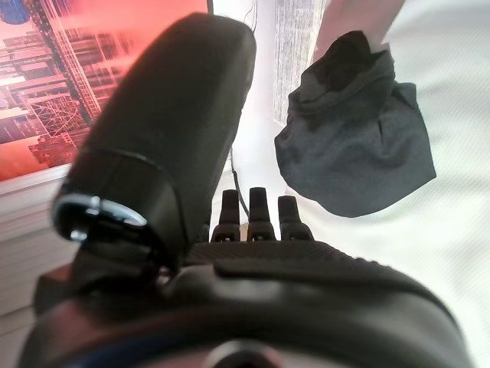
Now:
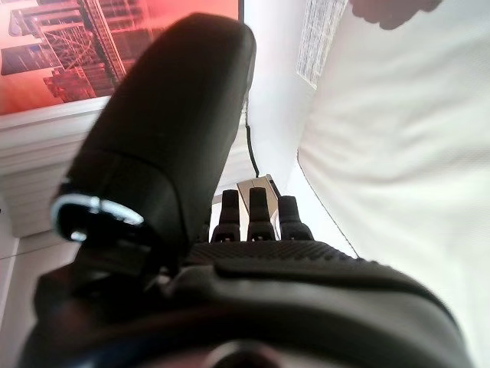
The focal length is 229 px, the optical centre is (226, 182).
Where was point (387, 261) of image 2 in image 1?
hidden
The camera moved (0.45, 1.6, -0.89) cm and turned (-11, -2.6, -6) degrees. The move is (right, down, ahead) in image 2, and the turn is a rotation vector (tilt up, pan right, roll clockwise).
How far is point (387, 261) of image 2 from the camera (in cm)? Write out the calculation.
In image 1: hidden, so can't triangulate
Depth by eye ≈ 44.2 cm
